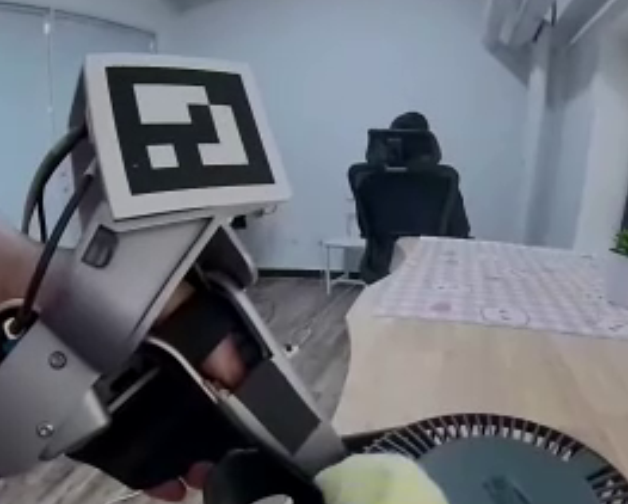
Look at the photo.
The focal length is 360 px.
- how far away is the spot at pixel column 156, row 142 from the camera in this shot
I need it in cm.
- 11.9 cm.
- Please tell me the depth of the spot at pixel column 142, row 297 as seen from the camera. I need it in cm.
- 10.7 cm.
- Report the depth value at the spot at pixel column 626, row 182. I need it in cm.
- 163.7 cm.
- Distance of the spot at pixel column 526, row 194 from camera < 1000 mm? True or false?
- False.
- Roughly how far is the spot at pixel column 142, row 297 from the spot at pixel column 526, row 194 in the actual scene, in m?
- 2.923 m.
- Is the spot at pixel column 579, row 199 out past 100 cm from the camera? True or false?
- True.
